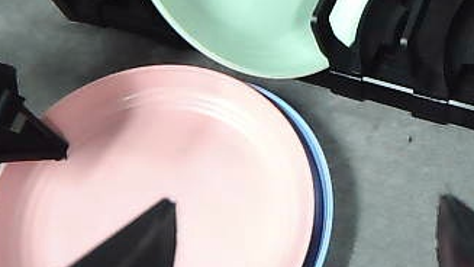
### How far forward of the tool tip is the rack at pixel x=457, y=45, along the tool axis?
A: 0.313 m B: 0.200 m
A

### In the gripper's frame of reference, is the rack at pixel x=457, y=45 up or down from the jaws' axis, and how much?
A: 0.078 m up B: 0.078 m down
B

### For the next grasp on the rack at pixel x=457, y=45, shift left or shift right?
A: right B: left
A

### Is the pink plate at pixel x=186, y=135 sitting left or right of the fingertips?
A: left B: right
A

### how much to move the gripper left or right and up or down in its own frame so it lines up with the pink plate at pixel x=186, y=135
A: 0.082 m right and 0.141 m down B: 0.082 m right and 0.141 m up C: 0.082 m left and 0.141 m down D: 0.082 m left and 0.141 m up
C

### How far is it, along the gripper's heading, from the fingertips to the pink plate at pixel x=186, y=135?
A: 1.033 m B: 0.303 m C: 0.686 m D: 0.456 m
B

